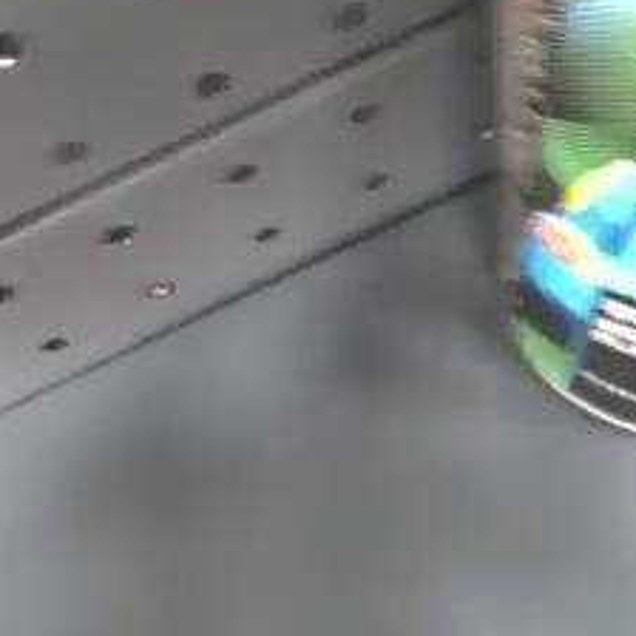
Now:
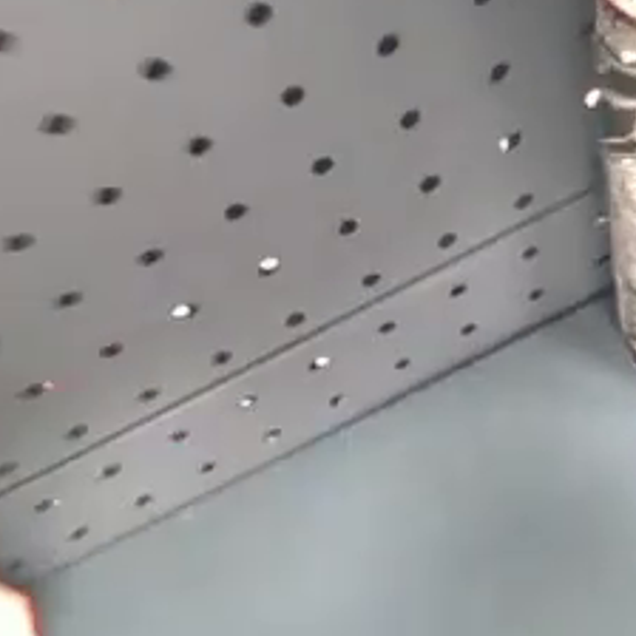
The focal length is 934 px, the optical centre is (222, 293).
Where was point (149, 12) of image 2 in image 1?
out of view
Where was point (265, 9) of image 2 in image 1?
out of view
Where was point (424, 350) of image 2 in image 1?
[302, 214]
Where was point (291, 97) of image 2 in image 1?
out of view
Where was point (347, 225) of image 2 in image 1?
out of view
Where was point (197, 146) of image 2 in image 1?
out of view
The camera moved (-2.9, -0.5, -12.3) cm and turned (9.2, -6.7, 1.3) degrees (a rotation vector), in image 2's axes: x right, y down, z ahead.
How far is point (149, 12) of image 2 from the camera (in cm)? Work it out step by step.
Same point in image 1: out of view, so can't triangulate
Depth: about 19.2 cm
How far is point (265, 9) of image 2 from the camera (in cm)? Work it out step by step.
Same point in image 1: out of view, so can't triangulate
Depth: about 20.2 cm
